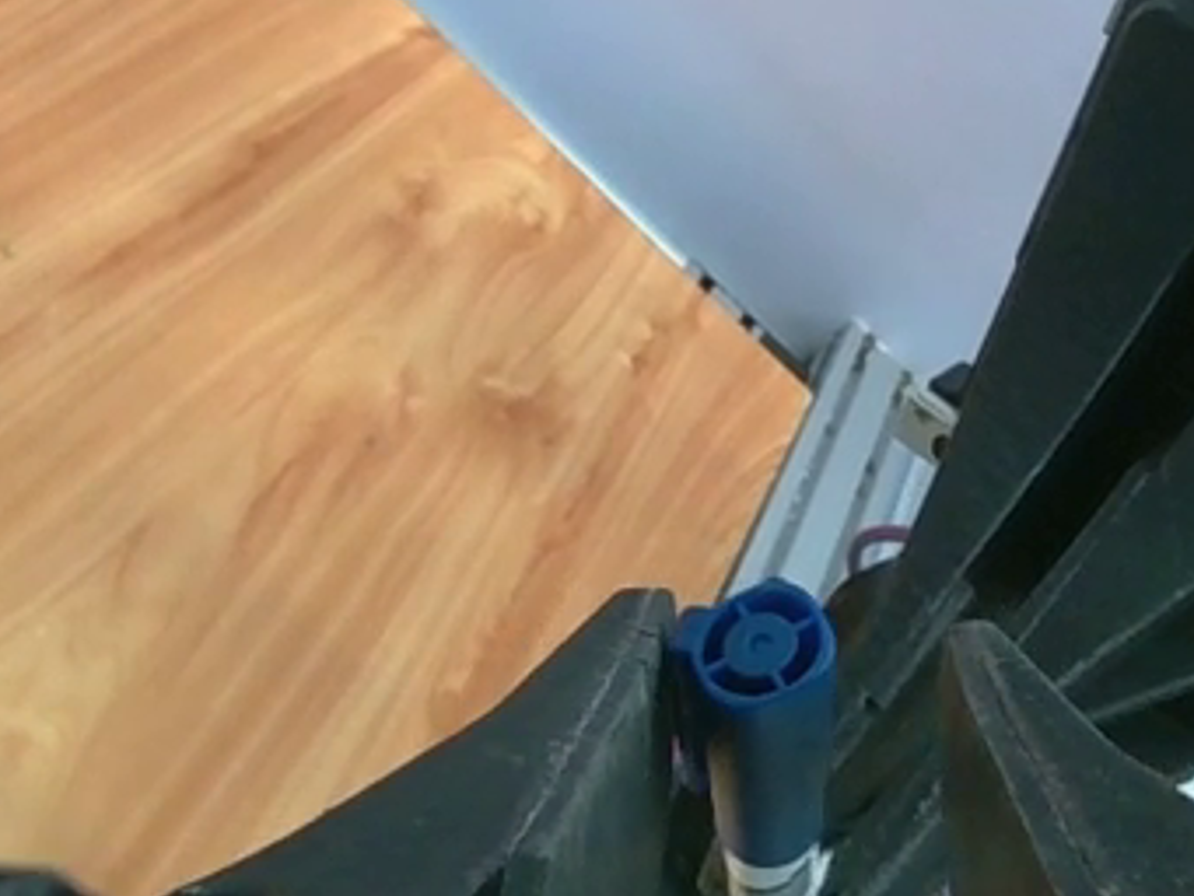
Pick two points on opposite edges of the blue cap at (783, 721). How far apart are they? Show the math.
True size ≈ 1.1 cm
Edge pixels: (700, 741), (830, 710)
Size in the image = √((830 − 700)² + (741 − 710)²) = 134 px
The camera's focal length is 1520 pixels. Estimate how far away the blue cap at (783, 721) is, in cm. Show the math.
Depth = focal length × true size / size in the image = 1520 × 1.1 / 134 = 12.5 cm
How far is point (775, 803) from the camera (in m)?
0.141
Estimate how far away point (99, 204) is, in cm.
52.6
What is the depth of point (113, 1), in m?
0.578
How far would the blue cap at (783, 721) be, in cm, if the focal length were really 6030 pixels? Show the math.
Depth = focal length × true size / size in the image = 6030 × 1.1 / 134 = 49.5 cm
